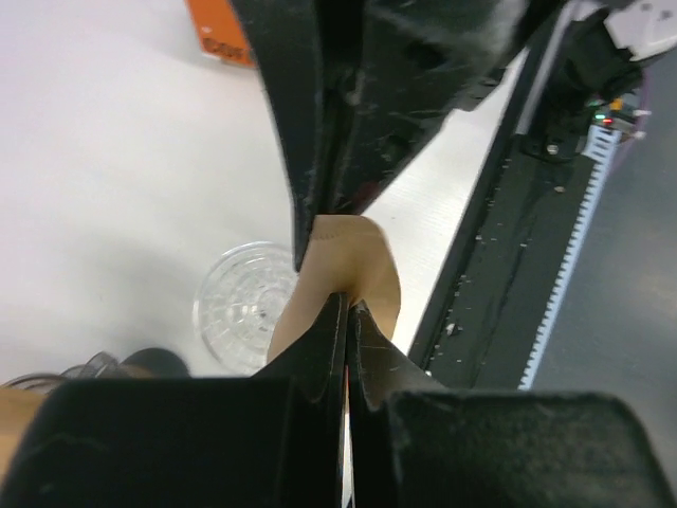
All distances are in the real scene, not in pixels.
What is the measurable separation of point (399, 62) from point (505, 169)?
0.514 metres

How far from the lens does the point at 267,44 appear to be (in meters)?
0.086

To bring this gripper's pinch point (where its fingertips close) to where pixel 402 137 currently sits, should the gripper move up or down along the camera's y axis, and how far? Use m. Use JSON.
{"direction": "up", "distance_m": 0.046}

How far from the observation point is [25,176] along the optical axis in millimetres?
521

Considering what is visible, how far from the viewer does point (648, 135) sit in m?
0.553

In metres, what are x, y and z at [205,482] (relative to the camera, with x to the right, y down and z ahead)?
(-0.010, 0.016, 0.029)

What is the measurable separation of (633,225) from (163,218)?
24.04 inches

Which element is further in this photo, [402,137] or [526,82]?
[526,82]

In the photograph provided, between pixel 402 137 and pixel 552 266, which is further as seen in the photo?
pixel 552 266

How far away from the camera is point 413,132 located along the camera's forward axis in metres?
0.092

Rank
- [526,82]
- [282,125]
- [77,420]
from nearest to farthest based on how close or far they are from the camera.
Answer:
[77,420]
[282,125]
[526,82]

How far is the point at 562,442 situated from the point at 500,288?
52.8 cm

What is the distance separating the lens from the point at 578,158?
1.781ft

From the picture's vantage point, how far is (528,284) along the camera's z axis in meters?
0.526

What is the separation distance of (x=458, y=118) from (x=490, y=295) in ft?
0.779

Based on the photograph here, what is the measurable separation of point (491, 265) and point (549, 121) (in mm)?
208

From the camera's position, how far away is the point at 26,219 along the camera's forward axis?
516 mm

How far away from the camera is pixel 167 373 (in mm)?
477

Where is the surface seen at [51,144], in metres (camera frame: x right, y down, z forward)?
(-0.377, -0.142, 0.526)

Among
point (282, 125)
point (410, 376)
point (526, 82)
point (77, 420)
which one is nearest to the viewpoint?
point (77, 420)

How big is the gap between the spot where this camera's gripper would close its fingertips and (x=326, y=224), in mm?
34

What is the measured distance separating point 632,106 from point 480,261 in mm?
301

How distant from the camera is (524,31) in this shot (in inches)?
3.94

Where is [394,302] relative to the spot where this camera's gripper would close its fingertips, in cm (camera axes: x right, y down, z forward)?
(1.8, -0.2, 0.4)

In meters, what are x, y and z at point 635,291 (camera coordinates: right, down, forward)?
(0.378, 0.048, 0.530)

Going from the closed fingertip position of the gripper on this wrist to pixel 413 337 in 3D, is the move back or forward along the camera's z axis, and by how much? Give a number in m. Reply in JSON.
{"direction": "forward", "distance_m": 0.371}

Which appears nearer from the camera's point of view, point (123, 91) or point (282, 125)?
point (282, 125)
